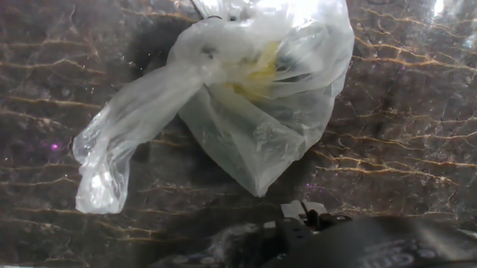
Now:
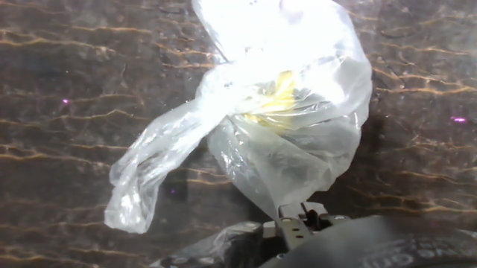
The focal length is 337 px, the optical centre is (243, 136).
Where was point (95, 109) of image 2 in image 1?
[38, 57]
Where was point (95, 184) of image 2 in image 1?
[41, 142]
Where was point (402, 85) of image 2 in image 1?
[375, 54]
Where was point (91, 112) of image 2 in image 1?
[32, 60]
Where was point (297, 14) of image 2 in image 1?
out of view
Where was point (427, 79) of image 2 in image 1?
[399, 49]
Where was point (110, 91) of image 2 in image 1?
[56, 36]
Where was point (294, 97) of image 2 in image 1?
[276, 68]
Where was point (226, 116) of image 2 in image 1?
[203, 85]
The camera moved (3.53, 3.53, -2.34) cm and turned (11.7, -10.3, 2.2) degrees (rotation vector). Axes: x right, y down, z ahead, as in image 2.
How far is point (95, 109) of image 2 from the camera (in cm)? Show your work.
Match in image 1: (38, 57)
Lens distortion: small
With the camera's turn undone = (38, 57) rotated by (-11.7, 10.3, -2.2) degrees = (116, 137)
Parallax in y = 137 - 109 = 28 px
Pixels from centre = 137 - 136 = 1 px
Depth = (focal length * move down - pixels from centre * move ahead) / parallax = (337 * 3.53 - 1 * (-2.34)) / 28 = (1189.61 - (-2.34)) / 28 = 1191.95 / 28 = 42.6 cm
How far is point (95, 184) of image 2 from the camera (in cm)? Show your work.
Match in image 1: (41, 142)
Lens distortion: small
With the camera's turn undone = (41, 142) rotated by (-11.7, 10.3, -2.2) degrees = (114, 215)
Parallax in y = 215 - 184 = 31 px
Pixels from centre = 215 - 136 = 79 px
Depth = (focal length * move down - pixels from centre * move ahead) / parallax = (337 * 3.53 - 79 * (-2.34)) / 31 = (1189.61 - (-184.86)) / 31 = 1374.47 / 31 = 44.3 cm
